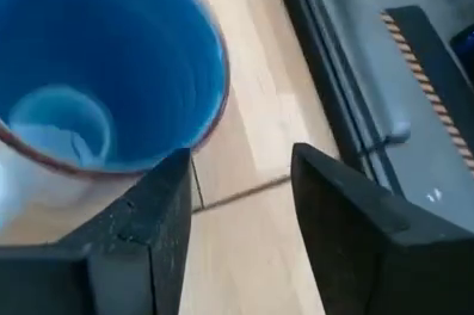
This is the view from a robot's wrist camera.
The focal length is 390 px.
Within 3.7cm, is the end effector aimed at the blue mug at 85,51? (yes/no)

no

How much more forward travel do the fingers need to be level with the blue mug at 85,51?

Still 0.070m.

